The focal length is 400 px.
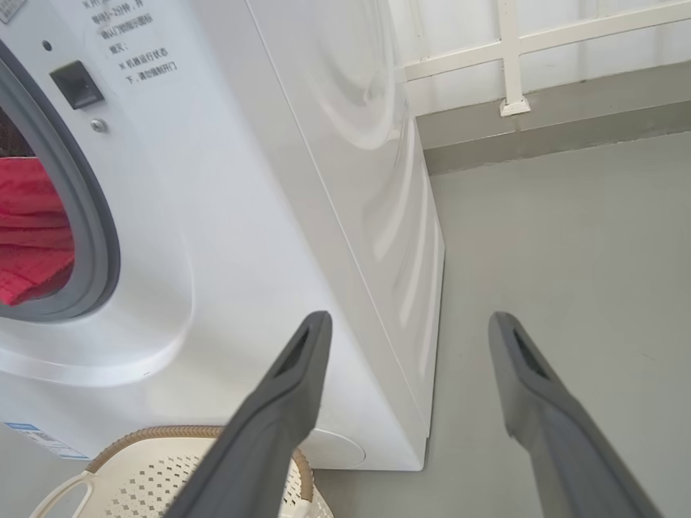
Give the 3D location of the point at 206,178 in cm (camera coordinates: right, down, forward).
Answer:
(-7.7, -4.4, 23.7)

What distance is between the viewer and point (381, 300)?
0.369 meters

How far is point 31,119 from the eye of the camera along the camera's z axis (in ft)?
0.860

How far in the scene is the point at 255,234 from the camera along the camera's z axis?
25.5cm

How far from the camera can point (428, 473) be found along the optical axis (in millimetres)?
454

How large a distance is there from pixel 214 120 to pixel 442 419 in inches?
17.61

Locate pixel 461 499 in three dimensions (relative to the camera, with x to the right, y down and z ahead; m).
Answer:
(0.129, 0.274, 0.418)

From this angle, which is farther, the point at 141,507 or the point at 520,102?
the point at 520,102

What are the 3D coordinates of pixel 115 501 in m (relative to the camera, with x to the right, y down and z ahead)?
(-0.270, 0.285, 0.472)

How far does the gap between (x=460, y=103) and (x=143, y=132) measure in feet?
3.644

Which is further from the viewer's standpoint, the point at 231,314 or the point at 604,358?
the point at 604,358

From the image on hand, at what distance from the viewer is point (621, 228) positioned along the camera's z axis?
26.09 inches

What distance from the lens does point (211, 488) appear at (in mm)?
62

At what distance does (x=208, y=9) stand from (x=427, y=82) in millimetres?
1076

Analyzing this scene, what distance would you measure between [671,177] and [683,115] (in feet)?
0.682

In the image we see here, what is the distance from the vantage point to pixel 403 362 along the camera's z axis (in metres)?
0.411

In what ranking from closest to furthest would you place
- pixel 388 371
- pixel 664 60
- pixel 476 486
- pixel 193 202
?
pixel 193 202 < pixel 388 371 < pixel 476 486 < pixel 664 60

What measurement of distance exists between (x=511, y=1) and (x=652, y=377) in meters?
0.881

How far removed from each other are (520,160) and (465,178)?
145 millimetres

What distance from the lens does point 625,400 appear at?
43.1cm

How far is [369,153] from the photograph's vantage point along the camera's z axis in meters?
0.390

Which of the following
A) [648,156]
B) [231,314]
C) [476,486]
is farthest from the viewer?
[648,156]
